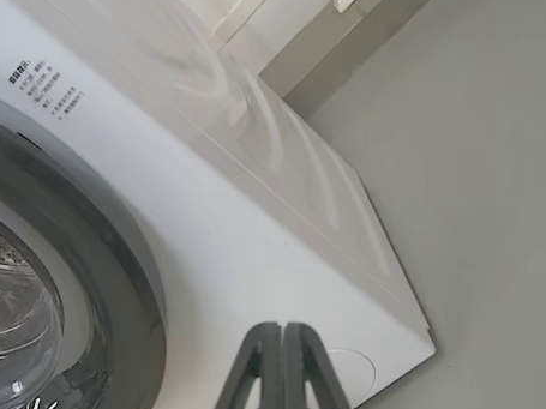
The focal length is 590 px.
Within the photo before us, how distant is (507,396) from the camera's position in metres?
0.512

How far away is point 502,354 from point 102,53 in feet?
1.425

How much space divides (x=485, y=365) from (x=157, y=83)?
39.2cm

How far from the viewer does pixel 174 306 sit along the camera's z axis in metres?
0.509

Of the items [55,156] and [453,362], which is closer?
[55,156]

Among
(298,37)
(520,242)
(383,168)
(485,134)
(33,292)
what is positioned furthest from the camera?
(298,37)

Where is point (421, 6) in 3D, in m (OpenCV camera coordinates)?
(0.279, -0.369, 1.127)

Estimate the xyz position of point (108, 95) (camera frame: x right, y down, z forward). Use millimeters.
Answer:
(-114, -75, 410)

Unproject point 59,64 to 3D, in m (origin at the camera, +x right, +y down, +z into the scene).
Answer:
(-0.143, -0.093, 0.396)

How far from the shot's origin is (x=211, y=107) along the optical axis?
21.14 inches

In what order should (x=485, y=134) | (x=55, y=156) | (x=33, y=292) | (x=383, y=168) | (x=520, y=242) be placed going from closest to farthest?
(x=55, y=156) < (x=33, y=292) < (x=520, y=242) < (x=485, y=134) < (x=383, y=168)

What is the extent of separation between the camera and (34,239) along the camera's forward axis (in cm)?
42.8

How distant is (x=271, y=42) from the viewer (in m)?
1.213

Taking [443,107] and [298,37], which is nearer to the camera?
[443,107]

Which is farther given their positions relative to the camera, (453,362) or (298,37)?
(298,37)

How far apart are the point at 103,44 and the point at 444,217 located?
0.454 meters

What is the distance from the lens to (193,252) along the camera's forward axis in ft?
1.583

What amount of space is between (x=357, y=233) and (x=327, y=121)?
0.546 metres

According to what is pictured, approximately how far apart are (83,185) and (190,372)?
0.232 meters

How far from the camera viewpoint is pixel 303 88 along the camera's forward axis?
1.122m

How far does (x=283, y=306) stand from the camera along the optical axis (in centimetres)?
52.0

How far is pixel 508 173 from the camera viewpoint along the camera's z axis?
68.9 cm

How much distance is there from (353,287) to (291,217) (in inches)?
3.36
